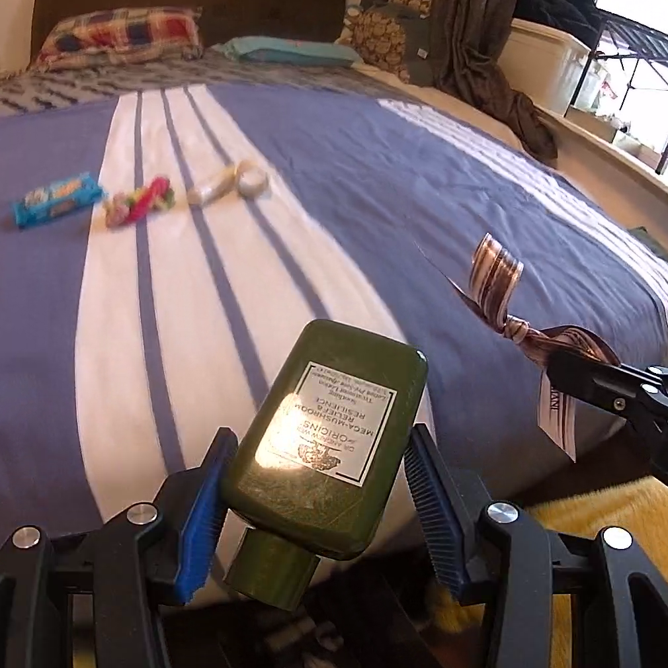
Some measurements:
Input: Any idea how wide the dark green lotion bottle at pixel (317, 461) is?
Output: About 39 millimeters
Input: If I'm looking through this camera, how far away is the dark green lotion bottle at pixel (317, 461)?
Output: About 97 millimeters
